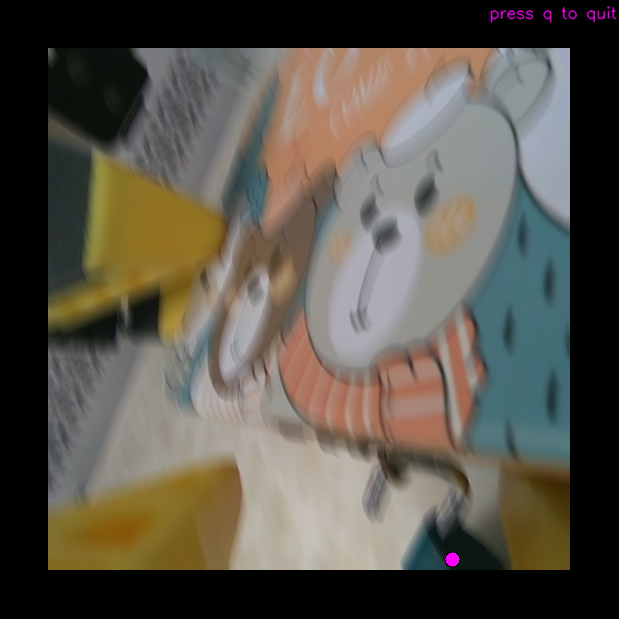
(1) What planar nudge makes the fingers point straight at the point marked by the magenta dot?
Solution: 0.019 metres to the right, 0.021 metres down
